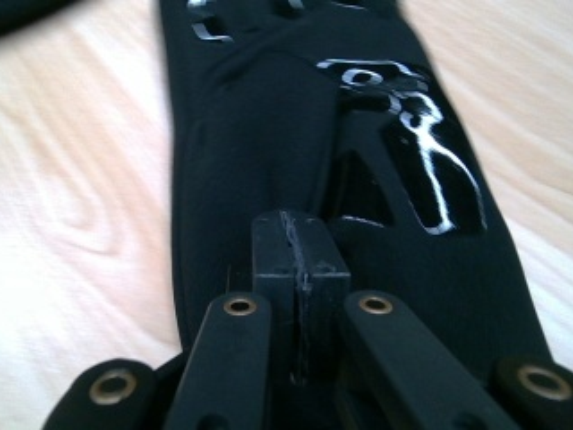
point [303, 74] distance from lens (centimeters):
14.8
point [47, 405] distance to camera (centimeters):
10.0
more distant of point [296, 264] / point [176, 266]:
point [176, 266]
